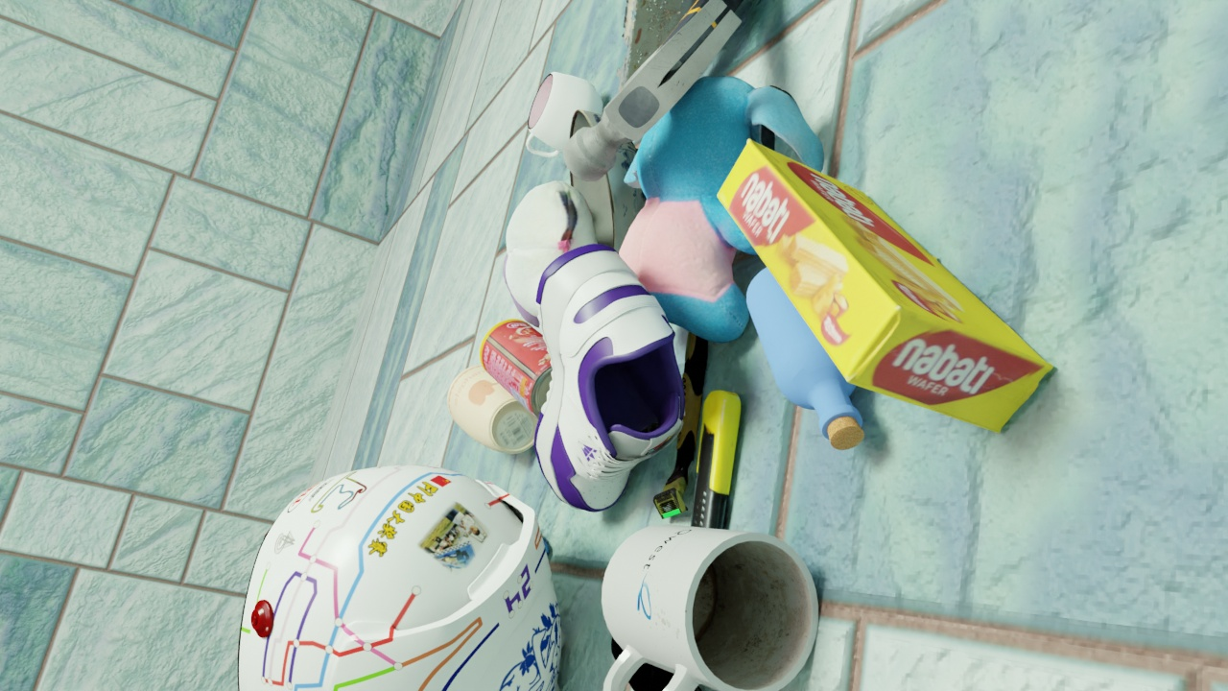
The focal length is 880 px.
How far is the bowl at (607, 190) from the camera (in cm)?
83.6
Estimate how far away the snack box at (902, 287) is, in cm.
45.5
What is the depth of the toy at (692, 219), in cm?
66.0
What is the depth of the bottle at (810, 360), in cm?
50.5
